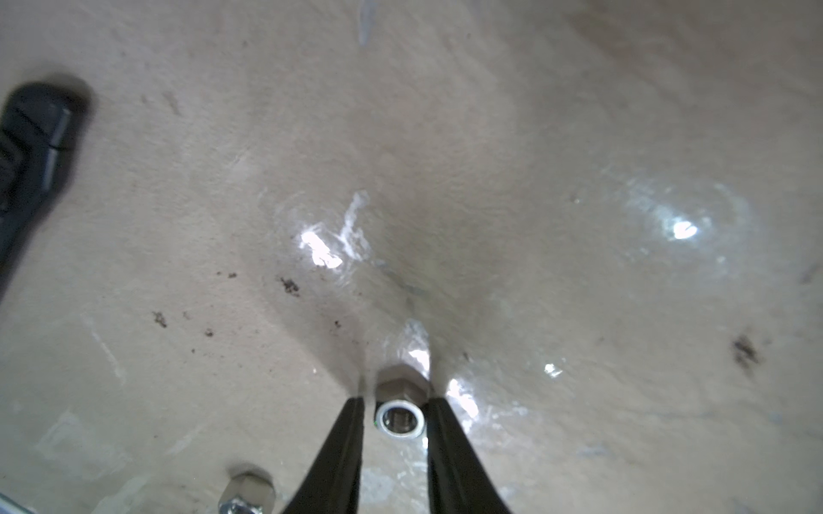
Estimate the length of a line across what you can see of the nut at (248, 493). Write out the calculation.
True size: about 1.9 cm
Edge pixels: (223, 493), (274, 493)
Apparent size = 274 - 223 = 51 px
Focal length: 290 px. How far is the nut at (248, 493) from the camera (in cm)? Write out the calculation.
Distance = focal length * true size / apparent size = 290 * 1.9 / 51 = 10.8 cm
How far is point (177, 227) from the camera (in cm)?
8.2
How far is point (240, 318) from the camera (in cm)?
9.1
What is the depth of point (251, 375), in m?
0.098
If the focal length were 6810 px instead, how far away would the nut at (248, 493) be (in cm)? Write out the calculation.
Distance = focal length * true size / apparent size = 6810 * 1.9 / 51 = 253.7 cm
